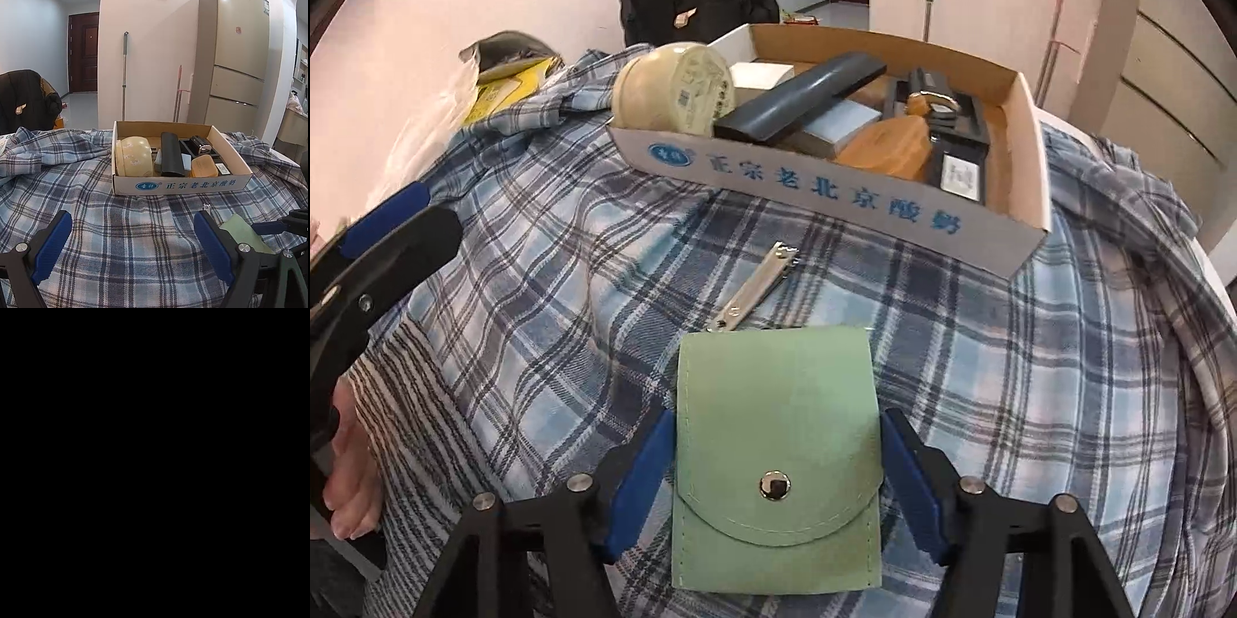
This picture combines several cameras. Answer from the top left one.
Of the pair the jacket-draped chair near column 21, row 102 and the blue plaid cloth near column 50, row 200, the one farther out is the jacket-draped chair.
The pouch near column 242, row 233 and the box near column 183, row 184 sit about 11.4 cm from each other.
The photo places the surface at column 163, row 161 at a depth of 27.2 cm.
As far as I can tell, the surface at column 81, row 46 is 328.9 cm from the camera.
For the pouch near column 242, row 233 versus the fridge near column 233, row 55, the deeper object is the fridge.
